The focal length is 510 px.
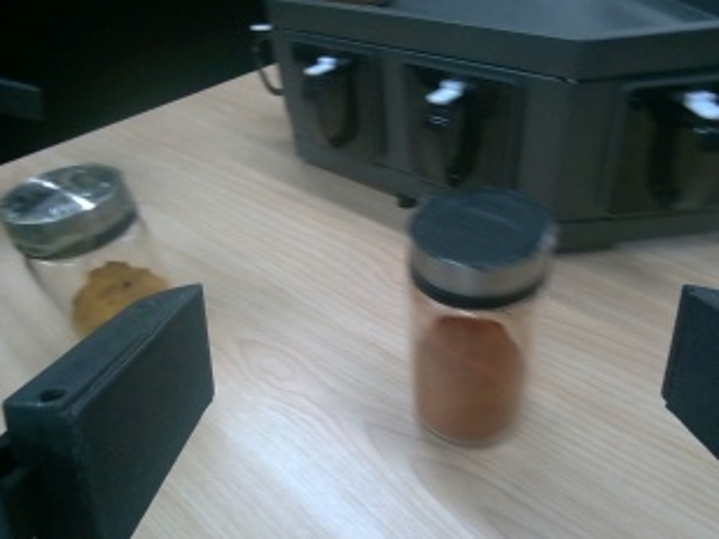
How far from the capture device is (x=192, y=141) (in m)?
0.55

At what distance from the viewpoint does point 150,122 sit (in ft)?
2.01

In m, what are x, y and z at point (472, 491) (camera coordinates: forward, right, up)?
(0.206, 0.047, -0.091)

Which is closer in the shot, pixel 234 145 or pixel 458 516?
pixel 458 516

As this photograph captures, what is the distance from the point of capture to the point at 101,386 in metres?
0.07

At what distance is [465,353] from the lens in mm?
196

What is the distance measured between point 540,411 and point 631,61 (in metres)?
0.18

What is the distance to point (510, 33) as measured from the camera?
0.27 m

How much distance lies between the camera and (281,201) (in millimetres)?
420

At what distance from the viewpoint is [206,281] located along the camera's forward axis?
0.34 meters

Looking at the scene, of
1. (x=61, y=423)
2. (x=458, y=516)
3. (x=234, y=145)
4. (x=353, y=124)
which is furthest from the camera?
(x=234, y=145)

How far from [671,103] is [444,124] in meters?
0.12

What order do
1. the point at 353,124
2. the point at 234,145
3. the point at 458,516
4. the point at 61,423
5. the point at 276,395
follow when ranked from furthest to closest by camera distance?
the point at 234,145
the point at 353,124
the point at 276,395
the point at 458,516
the point at 61,423

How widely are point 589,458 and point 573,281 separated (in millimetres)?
128

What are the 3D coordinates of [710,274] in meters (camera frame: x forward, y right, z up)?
(0.306, 0.222, -0.003)

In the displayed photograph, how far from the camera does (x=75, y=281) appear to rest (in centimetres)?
25.6

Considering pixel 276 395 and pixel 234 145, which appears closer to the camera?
pixel 276 395

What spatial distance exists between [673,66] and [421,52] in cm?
14.3

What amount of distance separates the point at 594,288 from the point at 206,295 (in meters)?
0.24

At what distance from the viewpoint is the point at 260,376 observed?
267 millimetres

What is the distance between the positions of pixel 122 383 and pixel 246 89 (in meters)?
0.67

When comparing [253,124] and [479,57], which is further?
[253,124]

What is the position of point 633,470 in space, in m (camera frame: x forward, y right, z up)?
(0.212, 0.119, -0.087)
